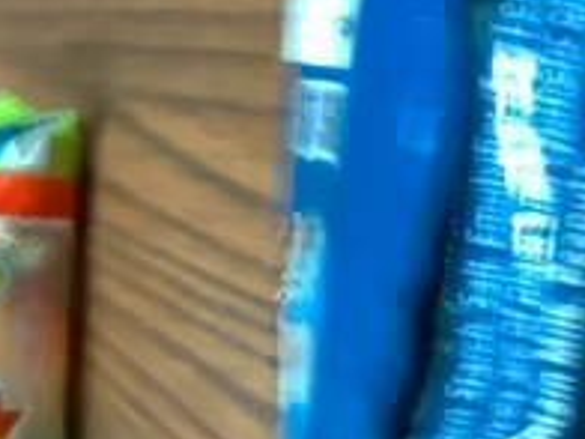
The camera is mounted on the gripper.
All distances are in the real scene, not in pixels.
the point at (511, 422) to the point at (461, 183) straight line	18 mm
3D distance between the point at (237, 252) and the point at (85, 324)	54 mm
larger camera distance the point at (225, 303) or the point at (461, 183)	the point at (225, 303)
